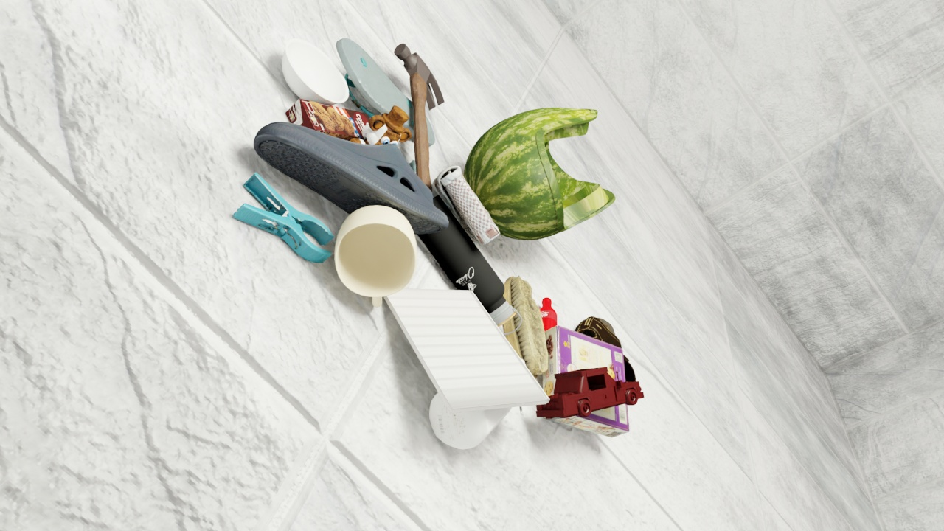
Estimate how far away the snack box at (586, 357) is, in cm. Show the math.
Opposite edges: (585, 334), (585, 431)
Actual span ≈ 15.2 cm
Apparent span = 431 − 334 = 97 px
Focal length ≈ 680 px
Depth = focal length × actual span / apparent span = 680 × 15.2 / 97 = 106.6 cm
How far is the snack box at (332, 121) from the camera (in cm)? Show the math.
Opposite edges: (287, 110), (363, 128)
Actual span ≈ 11.1 cm
Apparent span = √((363 − 287)² + (128 − 110)²) = 78 px
Depth = focal length × actual span / apparent span = 680 × 11.1 / 78 = 96.8 cm
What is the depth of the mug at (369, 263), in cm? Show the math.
Opposite edges: (375, 205), (375, 307)
Actual span ≈ 12.5 cm
Apparent span = 307 − 205 = 102 px
Depth = focal length × actual span / apparent span = 680 × 12.5 / 102 = 83.3 cm
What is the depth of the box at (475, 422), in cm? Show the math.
Opposite edges: (430, 402), (504, 417)
Actual span ≈ 9.5 cm
Apparent span = √((504 − 430)² + (417 − 402)²) = 76 px
Depth = focal length × actual span / apparent span = 680 × 9.5 / 76 = 85.0 cm
